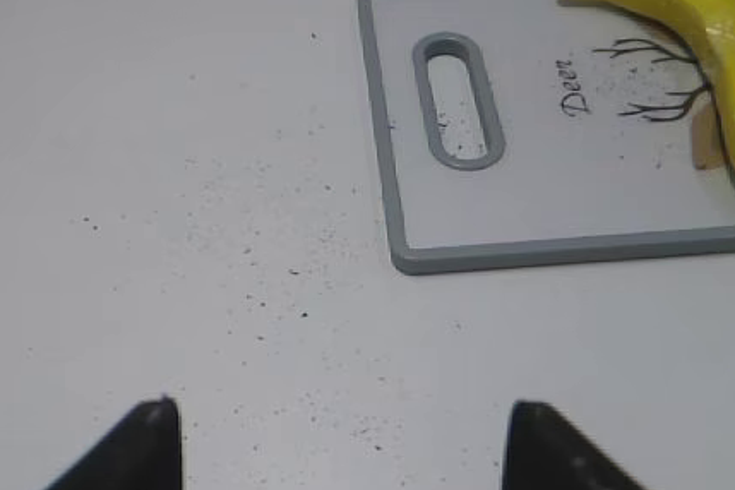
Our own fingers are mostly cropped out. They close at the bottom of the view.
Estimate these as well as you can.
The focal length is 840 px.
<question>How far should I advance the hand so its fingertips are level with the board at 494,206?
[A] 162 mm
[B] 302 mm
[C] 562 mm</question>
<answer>B</answer>
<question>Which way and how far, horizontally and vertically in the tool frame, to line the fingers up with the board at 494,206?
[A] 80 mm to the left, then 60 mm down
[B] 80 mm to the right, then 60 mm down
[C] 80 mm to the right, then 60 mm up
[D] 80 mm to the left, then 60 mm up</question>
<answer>B</answer>
